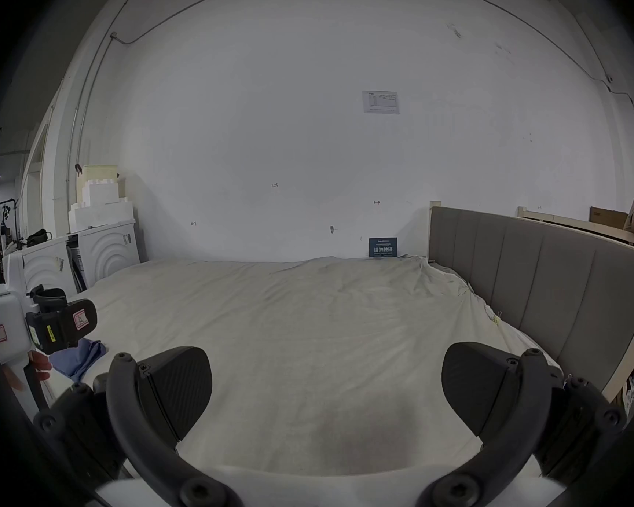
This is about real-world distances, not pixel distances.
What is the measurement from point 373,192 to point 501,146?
1.068 m

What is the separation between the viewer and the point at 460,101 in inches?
35.85

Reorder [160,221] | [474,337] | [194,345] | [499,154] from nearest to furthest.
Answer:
[474,337] < [194,345] < [499,154] < [160,221]

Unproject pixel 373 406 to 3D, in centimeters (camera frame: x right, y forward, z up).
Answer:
(10.0, 31.2, -28.5)

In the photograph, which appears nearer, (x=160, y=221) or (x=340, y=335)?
(x=340, y=335)

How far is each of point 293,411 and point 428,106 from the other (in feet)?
5.143

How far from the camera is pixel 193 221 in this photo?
1321 mm

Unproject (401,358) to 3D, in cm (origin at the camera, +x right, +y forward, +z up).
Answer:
(18.9, 41.2, -24.2)

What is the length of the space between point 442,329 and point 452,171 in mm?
1069

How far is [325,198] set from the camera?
119.7 cm

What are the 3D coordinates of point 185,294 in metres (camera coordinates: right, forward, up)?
(-0.566, 0.776, -0.180)

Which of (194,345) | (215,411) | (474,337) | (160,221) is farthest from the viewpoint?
(160,221)

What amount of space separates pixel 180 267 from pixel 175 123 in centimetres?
109.0

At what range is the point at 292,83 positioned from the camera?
1.017m

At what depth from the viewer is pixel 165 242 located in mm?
1392

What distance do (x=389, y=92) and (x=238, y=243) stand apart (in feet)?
4.515

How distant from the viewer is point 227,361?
1.438ft

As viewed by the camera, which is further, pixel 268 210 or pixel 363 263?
pixel 268 210

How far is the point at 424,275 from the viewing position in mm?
821

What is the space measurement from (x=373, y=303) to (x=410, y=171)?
2.845 ft

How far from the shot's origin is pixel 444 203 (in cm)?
112.0

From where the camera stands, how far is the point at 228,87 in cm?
104.8

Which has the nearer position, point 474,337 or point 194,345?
point 474,337
